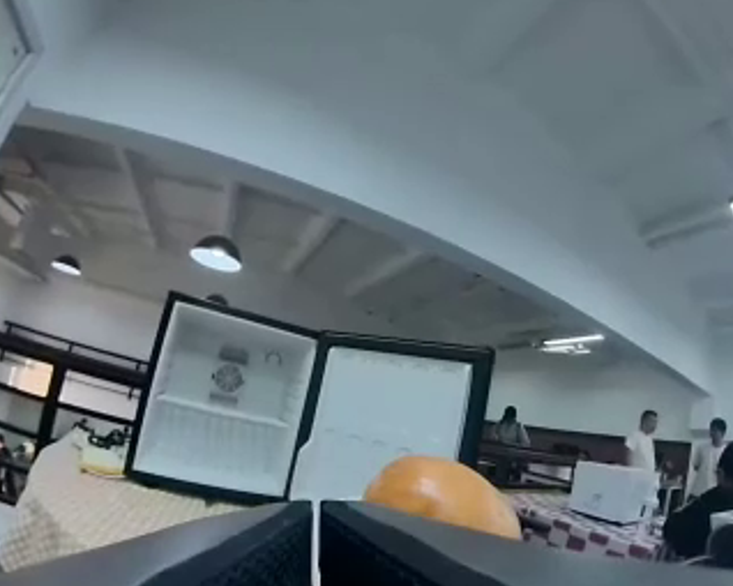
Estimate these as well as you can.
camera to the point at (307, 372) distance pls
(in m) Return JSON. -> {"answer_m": 0.88}
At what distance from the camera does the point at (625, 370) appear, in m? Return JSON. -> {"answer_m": 4.58}
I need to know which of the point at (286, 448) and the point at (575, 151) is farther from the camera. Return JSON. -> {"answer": "point at (575, 151)"}
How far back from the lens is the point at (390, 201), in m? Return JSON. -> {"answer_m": 2.09}
